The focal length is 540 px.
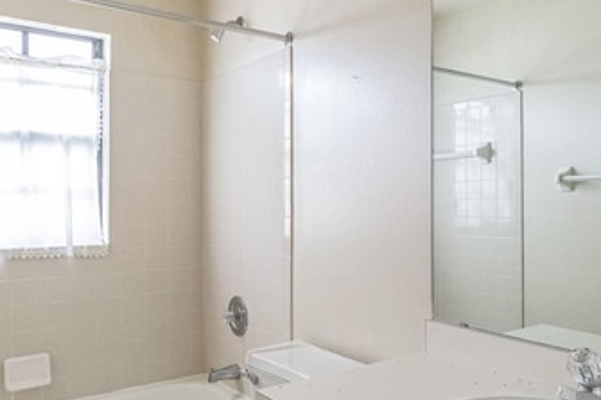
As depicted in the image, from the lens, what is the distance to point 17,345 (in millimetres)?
2456

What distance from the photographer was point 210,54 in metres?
2.85

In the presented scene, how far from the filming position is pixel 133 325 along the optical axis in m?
2.73

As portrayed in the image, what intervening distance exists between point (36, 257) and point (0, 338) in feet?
1.21

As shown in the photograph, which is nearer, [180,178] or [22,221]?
[22,221]

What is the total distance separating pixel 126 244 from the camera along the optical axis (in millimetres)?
2718

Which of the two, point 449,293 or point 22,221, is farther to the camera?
point 22,221

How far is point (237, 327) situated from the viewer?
8.43ft

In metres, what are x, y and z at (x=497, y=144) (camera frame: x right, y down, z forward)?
(0.53, -0.15, 1.41)

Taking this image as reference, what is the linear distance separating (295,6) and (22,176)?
139 centimetres

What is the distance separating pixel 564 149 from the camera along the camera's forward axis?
4.14 ft

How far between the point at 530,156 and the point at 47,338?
7.29 ft

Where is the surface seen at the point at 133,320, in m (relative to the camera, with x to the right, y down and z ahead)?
(-0.82, 0.60, 2.73)

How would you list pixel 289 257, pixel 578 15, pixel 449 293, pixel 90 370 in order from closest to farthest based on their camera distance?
pixel 578 15 < pixel 449 293 < pixel 289 257 < pixel 90 370

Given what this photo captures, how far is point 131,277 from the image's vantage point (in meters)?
2.73

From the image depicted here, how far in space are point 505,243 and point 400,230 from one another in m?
0.35

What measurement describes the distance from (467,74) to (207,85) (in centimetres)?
172

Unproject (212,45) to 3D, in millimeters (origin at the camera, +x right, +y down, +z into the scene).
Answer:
(-451, -803, 2836)

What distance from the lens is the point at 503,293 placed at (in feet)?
4.57

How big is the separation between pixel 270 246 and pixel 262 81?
74cm

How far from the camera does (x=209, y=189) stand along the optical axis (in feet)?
9.41

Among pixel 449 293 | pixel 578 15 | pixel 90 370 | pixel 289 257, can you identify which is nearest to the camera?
pixel 578 15

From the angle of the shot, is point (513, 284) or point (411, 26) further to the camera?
point (411, 26)
